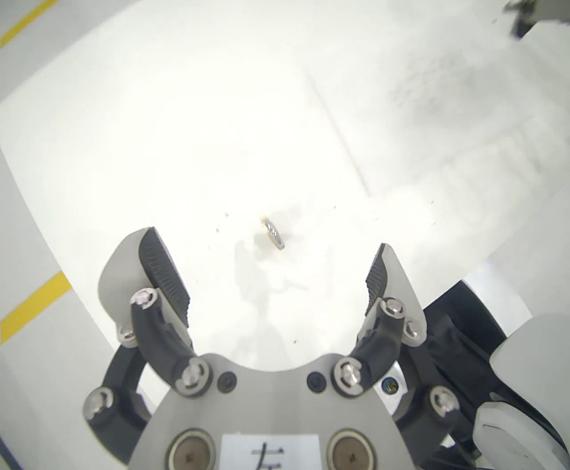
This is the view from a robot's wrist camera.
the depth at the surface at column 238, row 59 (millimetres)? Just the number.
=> 286
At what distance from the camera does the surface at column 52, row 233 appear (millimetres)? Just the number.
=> 278
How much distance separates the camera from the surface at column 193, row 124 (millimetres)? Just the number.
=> 285
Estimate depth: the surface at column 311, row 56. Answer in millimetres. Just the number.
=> 286
